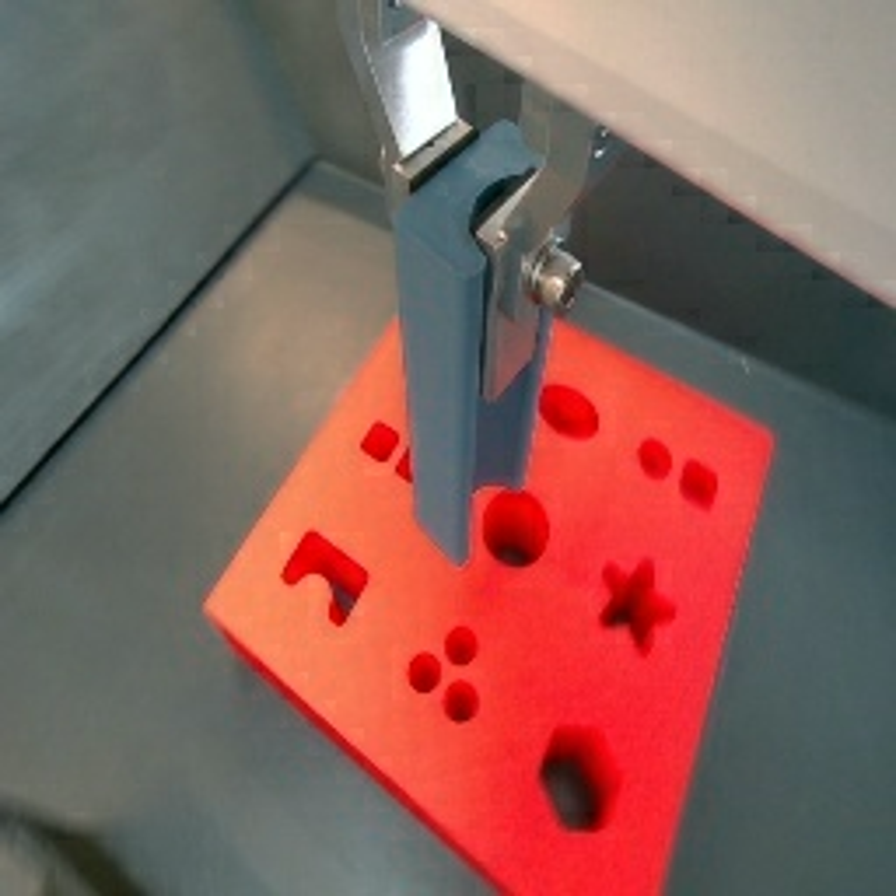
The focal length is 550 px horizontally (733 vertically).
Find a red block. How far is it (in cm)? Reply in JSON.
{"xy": [540, 705], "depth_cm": 25.1}
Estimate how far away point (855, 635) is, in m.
0.310
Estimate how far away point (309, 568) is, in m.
0.306
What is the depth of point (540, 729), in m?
0.246
